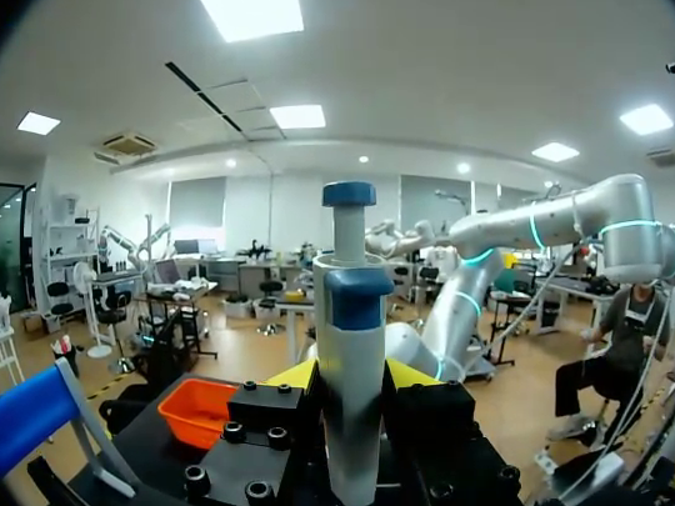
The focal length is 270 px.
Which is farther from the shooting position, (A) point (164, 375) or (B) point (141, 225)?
(B) point (141, 225)

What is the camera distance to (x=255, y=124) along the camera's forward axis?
3.016 meters

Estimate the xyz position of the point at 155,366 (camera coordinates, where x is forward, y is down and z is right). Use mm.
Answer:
(835, 460, -760)

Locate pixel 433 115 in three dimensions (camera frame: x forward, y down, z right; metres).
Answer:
(2.662, -1.619, 1.094)

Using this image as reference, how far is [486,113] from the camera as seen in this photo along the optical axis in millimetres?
2320

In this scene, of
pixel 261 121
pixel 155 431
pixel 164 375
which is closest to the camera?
pixel 155 431

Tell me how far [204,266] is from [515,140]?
5.916 metres

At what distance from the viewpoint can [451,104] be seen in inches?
90.57

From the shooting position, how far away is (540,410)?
125.3cm

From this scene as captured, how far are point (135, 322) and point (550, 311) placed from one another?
554.9cm

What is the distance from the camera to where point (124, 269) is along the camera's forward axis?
2590 millimetres

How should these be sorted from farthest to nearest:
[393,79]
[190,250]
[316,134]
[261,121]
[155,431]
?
[190,250] → [316,134] → [261,121] → [393,79] → [155,431]

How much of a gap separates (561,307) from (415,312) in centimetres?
237.4

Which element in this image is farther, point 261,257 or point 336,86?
point 261,257

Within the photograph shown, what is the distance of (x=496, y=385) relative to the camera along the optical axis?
1719 millimetres

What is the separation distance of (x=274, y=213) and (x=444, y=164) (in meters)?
3.323

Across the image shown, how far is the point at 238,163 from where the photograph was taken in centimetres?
427.5

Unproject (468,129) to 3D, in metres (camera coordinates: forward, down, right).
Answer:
(2.853, -1.612, 1.654)

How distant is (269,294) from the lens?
3.682 meters

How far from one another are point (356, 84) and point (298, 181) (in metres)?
3.108

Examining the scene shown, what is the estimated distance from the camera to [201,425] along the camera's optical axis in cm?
36.0

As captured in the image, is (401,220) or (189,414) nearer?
(189,414)

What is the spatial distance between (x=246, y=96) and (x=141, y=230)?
163.50 inches
